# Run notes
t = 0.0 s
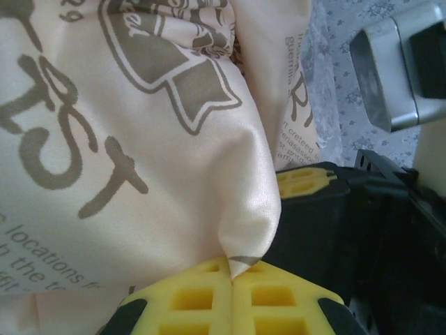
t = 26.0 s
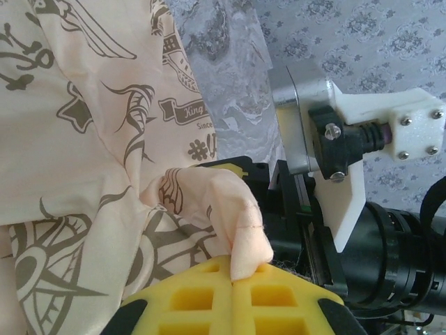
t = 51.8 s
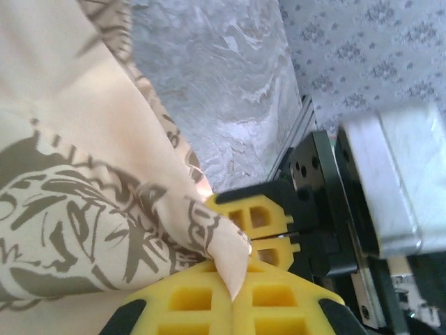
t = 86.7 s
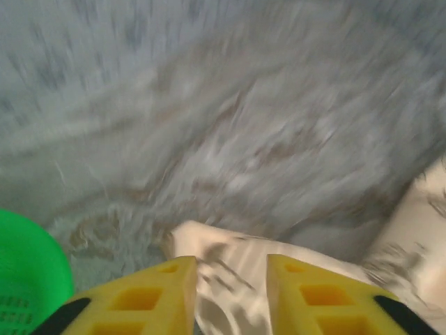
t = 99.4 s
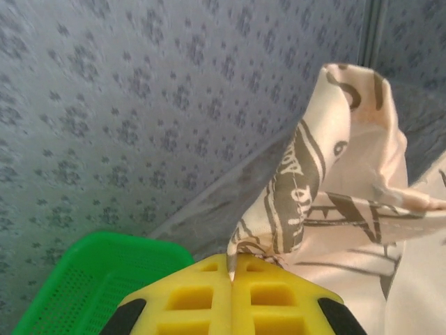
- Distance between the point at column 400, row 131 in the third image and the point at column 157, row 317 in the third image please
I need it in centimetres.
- Around 7.5 centimeters
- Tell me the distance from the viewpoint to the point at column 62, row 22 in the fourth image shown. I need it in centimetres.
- Around 27.2 centimeters
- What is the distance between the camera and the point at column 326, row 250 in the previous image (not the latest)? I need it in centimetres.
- Around 32.3 centimeters
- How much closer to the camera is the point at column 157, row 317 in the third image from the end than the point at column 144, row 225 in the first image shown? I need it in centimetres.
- 2.4 centimeters
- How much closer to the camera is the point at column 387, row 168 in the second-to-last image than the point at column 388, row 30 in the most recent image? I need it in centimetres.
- 34.4 centimeters
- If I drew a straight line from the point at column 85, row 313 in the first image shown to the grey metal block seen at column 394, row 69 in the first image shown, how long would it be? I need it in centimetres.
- Around 14.9 centimeters
